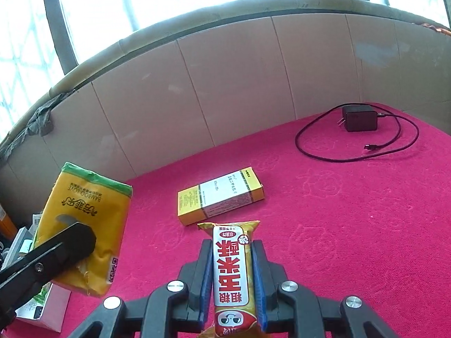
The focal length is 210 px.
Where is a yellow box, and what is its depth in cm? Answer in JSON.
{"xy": [237, 189], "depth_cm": 28.0}
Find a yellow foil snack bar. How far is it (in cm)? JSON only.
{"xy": [235, 334], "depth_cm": 7.8}
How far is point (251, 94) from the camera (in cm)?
41.4
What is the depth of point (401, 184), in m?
0.22
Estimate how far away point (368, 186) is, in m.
0.24
